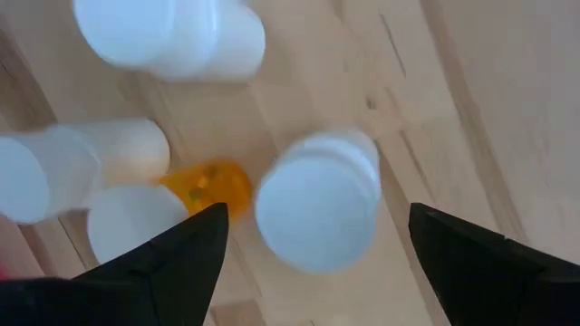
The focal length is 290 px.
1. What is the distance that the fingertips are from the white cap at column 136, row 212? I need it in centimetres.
Distance is 6.8 centimetres.
